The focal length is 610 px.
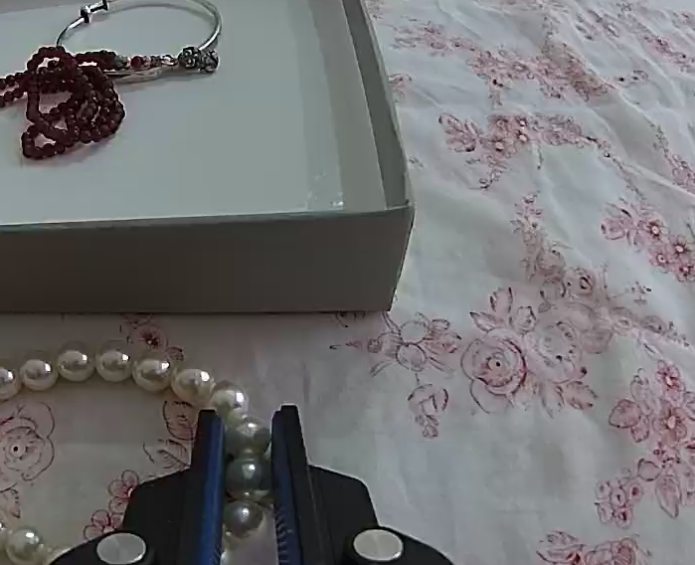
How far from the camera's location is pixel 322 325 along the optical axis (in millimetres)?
149

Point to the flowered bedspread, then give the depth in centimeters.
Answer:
[599, 324], 15.7 centimeters

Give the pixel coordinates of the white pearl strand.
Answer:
(72,366)

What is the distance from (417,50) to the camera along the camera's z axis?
0.780 ft

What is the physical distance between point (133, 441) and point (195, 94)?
0.128 meters

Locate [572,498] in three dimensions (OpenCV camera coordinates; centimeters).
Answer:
(5.2, 4.8, 12.6)

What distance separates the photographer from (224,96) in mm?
204

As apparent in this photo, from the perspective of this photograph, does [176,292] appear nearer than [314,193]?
Yes

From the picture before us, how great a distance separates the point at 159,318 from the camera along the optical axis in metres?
0.145

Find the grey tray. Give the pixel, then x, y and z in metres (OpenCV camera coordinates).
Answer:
[12, 270], at (-0.075, -0.003, 0.124)

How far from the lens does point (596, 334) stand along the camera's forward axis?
0.508 feet

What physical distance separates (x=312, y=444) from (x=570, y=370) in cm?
6.8

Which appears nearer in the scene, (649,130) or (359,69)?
(359,69)

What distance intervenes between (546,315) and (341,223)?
0.067 m

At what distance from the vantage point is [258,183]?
0.177 m

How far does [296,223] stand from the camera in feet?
0.404

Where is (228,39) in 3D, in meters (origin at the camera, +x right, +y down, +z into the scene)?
(-0.045, -0.097, 0.228)

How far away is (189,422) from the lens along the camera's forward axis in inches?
5.12

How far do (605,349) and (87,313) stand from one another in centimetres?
13.3

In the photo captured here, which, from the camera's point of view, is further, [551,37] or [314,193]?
[551,37]
